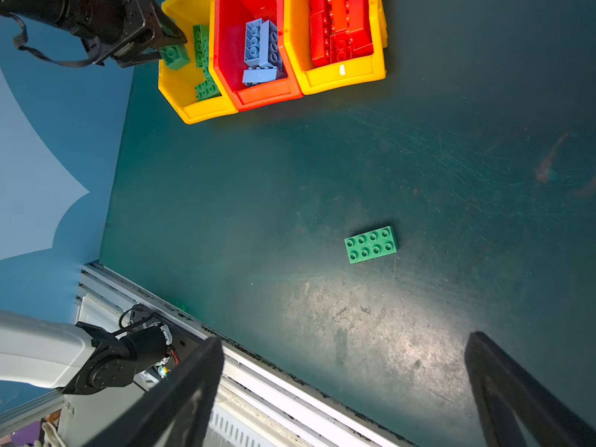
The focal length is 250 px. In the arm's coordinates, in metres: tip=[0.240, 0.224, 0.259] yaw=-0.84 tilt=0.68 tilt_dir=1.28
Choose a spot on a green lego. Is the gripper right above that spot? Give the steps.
Green lego: pixel (374, 244)
Going straight down, the gripper lands at: (406, 269)
Error right in the image: about -0.035 m
Error up in the image: about 0.030 m
Image right, in the arm's axes = (cos(yaw), sin(yaw)) = (cos(-0.84), sin(-0.84)) = (0.667, -0.745)
Image up, in the arm's axes = (-sin(yaw), cos(yaw)) = (0.745, 0.667)
Move = error right * image right + error up * image up = -0.035 * (0.667, -0.745) + 0.030 * (0.745, 0.667) = (-0.001, 0.046) m
Target = tip + move = (0.240, 0.224) + (-0.001, 0.046) = (0.239, 0.270) m
Length of the move = sqrt((-0.001)^2 + 0.046^2) = 0.046 m
Lined up (within 0.02 m)? 0.046 >= 0.02, so no
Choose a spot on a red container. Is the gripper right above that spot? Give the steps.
Red container: pixel (230, 54)
Going straight down, the gripper lands at: (406, 269)
Error right in the image: about -0.242 m
Error up in the image: about 0.296 m
Image right, in the arm's axes = (cos(yaw), sin(yaw)) = (cos(-0.84), sin(-0.84)) = (0.667, -0.745)
Image up, in the arm's axes = (-sin(yaw), cos(yaw)) = (0.745, 0.667)
Move = error right * image right + error up * image up = -0.242 * (0.667, -0.745) + 0.296 * (0.745, 0.667) = (0.059, 0.378) m
Target = tip + move = (0.240, 0.224) + (0.059, 0.378) = (0.299, 0.602) m
Length of the move = sqrt(0.059^2 + 0.378^2) = 0.383 m
Lined up (within 0.02 m)? 0.383 >= 0.02, so no
